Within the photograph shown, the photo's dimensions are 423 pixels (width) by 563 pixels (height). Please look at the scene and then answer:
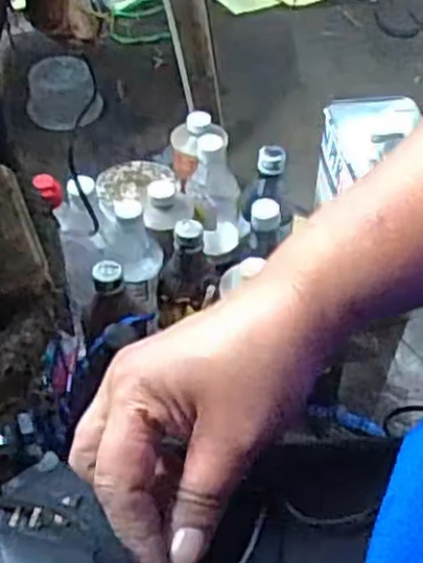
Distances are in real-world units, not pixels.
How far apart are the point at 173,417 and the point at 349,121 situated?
63.7 centimetres

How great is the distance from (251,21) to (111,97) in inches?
13.52

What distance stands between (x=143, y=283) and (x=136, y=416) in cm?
57.8

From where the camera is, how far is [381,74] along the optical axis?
4.506ft

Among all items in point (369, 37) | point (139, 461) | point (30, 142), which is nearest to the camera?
point (139, 461)

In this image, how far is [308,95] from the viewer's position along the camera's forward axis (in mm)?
1317

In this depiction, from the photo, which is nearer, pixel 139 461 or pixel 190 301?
pixel 139 461

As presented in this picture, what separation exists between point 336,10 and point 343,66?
19.0 centimetres

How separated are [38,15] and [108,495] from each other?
33.0 centimetres

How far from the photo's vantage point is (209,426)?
0.29 metres

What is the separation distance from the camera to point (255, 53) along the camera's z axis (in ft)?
4.42

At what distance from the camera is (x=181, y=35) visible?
1.05 meters

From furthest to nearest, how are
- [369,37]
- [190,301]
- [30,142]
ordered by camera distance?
[369,37] > [30,142] > [190,301]

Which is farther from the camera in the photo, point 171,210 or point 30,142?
point 30,142

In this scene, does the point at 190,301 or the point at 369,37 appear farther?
the point at 369,37

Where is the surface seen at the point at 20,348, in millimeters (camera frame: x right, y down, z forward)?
(-137, 49, 565)

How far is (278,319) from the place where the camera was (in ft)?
0.98

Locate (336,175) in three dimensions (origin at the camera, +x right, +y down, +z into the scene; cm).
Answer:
(14.0, -11.8, 85.6)

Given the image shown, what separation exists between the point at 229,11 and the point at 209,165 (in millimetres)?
676

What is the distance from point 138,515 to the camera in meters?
0.29

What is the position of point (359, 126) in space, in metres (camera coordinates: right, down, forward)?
(0.166, -0.173, 0.855)

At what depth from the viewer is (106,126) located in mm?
1202

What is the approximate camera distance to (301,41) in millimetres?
1405
